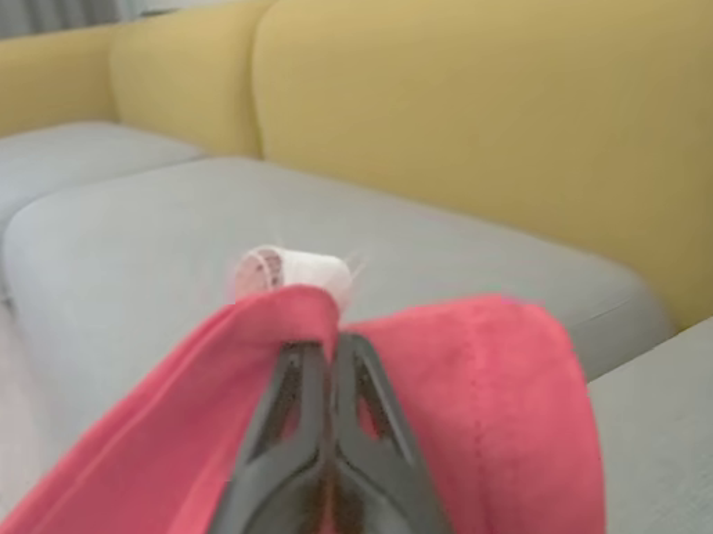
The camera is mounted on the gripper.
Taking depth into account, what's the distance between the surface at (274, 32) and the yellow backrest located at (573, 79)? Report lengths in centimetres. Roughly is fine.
Around 80cm.
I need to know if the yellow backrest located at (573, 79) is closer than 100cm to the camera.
yes
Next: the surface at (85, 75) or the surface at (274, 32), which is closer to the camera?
The surface at (274, 32) is closer to the camera.
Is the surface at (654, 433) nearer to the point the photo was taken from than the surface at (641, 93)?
yes
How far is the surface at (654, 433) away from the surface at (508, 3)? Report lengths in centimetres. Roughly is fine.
Estimated: 64cm.
